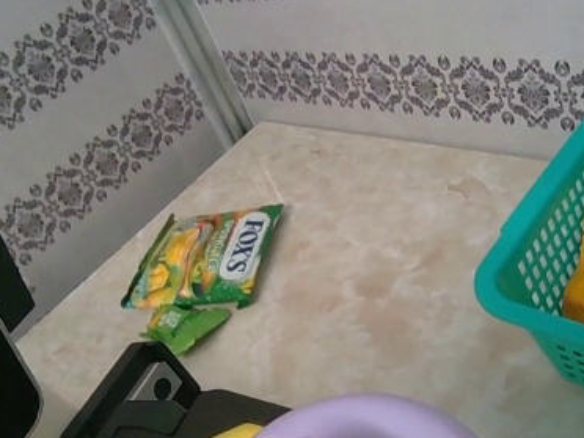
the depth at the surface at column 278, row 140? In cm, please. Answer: 82.5
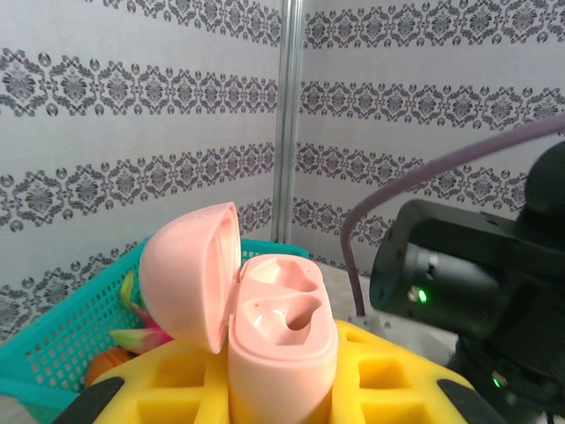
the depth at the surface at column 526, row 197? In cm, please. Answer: 21.3
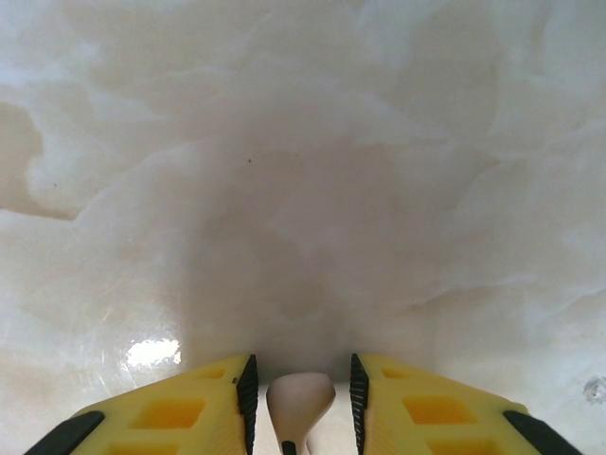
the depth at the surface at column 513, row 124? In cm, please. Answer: 7.9
